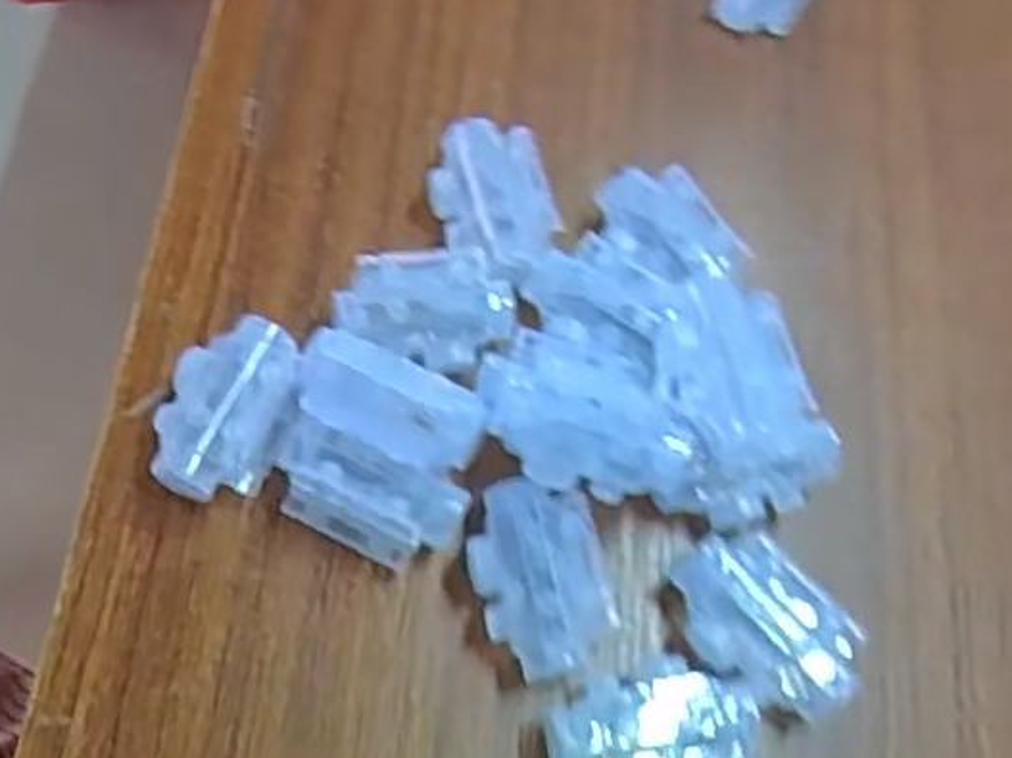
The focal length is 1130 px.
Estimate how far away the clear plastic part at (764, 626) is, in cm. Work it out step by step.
Edges: (687, 551), (842, 705)
Physical size ≈ 8.0 cm
Apparent size = √((842 − 687)² + (705 − 551)²) = 218 px
Distance = focal length × physical size / apparent size = 1130 × 8.0 / 218 = 41.5 cm
